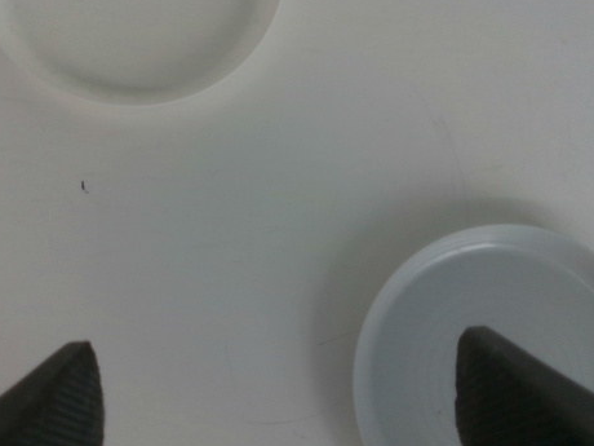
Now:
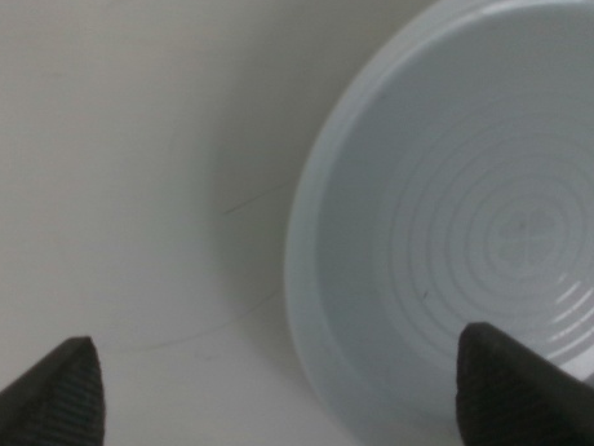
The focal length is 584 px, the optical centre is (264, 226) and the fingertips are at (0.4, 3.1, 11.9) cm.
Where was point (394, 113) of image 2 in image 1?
[414, 298]
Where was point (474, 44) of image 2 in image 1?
[457, 264]
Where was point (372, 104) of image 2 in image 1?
[402, 292]
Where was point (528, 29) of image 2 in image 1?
[487, 258]
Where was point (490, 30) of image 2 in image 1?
[467, 259]
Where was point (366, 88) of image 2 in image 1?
[398, 283]
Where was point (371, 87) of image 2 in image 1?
[401, 282]
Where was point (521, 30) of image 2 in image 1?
[483, 258]
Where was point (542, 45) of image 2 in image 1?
[496, 267]
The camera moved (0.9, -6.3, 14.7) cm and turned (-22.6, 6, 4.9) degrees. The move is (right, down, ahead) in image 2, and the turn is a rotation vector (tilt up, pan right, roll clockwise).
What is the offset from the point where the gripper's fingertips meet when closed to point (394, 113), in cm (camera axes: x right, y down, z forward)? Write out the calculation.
Match in image 1: (414, 298)
Lens distortion: small
Without the rotation = (414, 298) rotated by (22.6, -6, -4.9) degrees = (349, 53)
Parallax in y = 53 − 113 = -60 px
Pixels from centre = 53 − 226 = -173 px
Depth = (focal length × move down − pixels from centre × move ahead) / parallax = (584 × (-6.3) − (-173) × 14.7) / (-60) = (-3679.2 − (-2543.1)) / (-60) = -1136.1 / (-60) = 18.9 cm
Right of the camera = (x − centre x) × depth / focal length = (394 − 264) × 18.9 / 584 = 4.2 cm
Down from the camera = (y − centre y) × depth / focal length = (113 − 226) × 18.9 / 584 = -3.7 cm
From the fingertips = (right, down, depth) − fingertips = (4.2, -3.7, 18.9) − (0.4, 3.1, 11.9) = (3.8, -6.8, 7.0) cm
Is that point where the fingertips would close? no
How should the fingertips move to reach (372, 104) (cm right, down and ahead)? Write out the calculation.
Match in image 1: (402, 292)
Lens distortion: small
Without the rotation = (402, 292) rotated by (22.6, -6, -4.9) degrees = (337, 48)
Parallax in y = 48 − 104 = -56 px
Pixels from centre = 48 − 226 = -178 px
Depth = (focal length × move down − pixels from centre × move ahead) / parallax = (584 × (-6.3) − (-178) × 14.7) / (-56) = (-3679.2 − (-2616.6)) / (-56) = -1062.6 / (-56) = 19.0 cm
Right of the camera = (x − centre x) × depth / focal length = (372 − 264) × 19.0 / 584 = 3.5 cm
Down from the camera = (y − centre y) × depth / focal length = (104 − 226) × 19.0 / 584 = -4.0 cm
From the fingertips = (right, down, depth) − fingertips = (3.5, -4.0, 19.0) − (0.4, 3.1, 11.9) = (3.1, -7.1, 7.1) cm
Is that point where the fingertips would close? no
